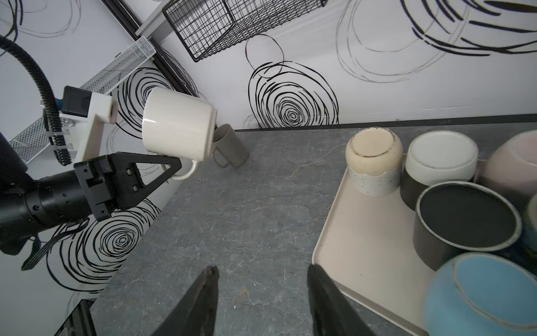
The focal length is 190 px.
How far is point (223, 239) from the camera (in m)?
0.477
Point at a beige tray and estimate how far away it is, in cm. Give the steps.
Position in the image: (364, 252)
Endpoints: (365, 306), (405, 205)
Size in the image = √((405 − 365)² + (306 − 205)²) = 109 px
Actual size ≈ 16.8 cm
Distance from the camera = focal length × actual size / size in the image = 190 × 16.8 / 109 = 29.3 cm
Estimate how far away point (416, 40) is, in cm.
34.2
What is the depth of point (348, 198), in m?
0.379
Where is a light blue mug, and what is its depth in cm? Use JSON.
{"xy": [482, 296], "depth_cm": 15.7}
